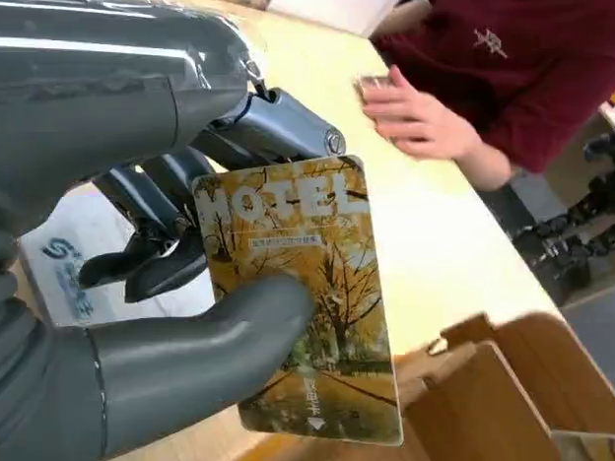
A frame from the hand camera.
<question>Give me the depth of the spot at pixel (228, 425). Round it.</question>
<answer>About 0.18 m.</answer>
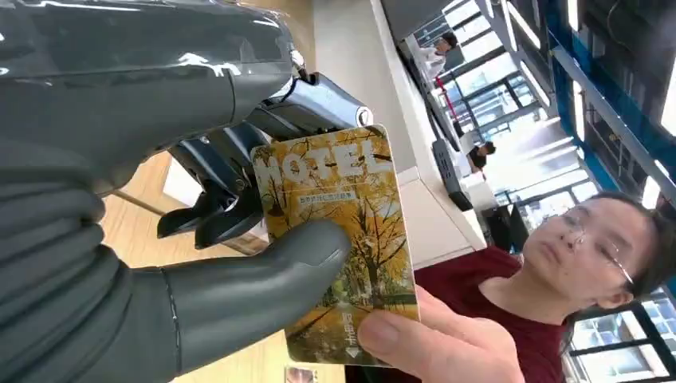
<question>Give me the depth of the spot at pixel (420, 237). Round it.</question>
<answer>About 0.46 m.</answer>
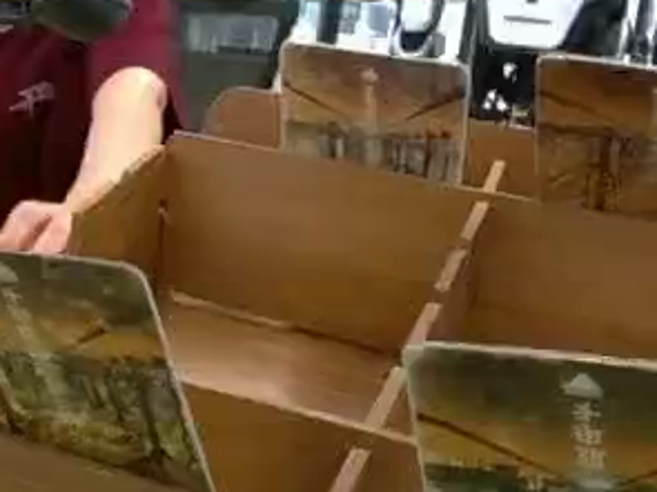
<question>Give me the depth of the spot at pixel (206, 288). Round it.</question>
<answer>About 0.28 m.</answer>
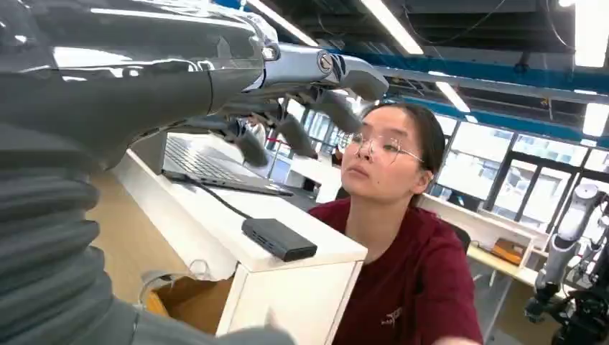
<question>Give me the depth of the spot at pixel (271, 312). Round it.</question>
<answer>About 0.32 m.</answer>
